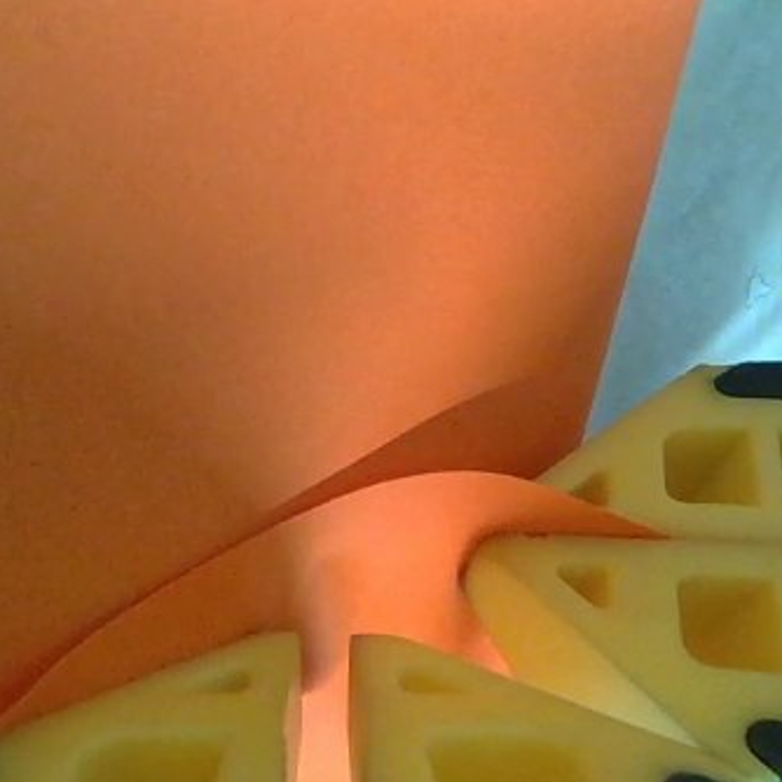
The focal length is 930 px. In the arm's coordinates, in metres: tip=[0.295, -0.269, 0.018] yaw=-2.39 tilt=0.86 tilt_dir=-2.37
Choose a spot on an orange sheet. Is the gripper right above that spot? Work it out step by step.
Orange sheet: at (239, 99)
Where the gripper would land: (300, 664)
Gap right in the picture: about -0.005 m
Gap up in the picture: about 0.058 m
Picture right, in the arm's axes = (cos(yaw), sin(yaw)) = (cos(-2.39), sin(-2.39)) = (-0.731, -0.683)
Picture up, in the arm's axes = (-sin(yaw), cos(yaw)) = (0.683, -0.731)
Move = gap right * picture right + gap up * picture up = -0.005 * (-0.731, -0.683) + 0.058 * (0.683, -0.731) = (0.043, -0.039) m
Target = tip + move = (0.295, -0.269) + (0.043, -0.039) = (0.338, -0.308) m
Distance to move = sqrt(0.043^2 + (-0.039)^2) = 0.058 m
Lined up (within 0.02 m)? 0.058 >= 0.02, so no
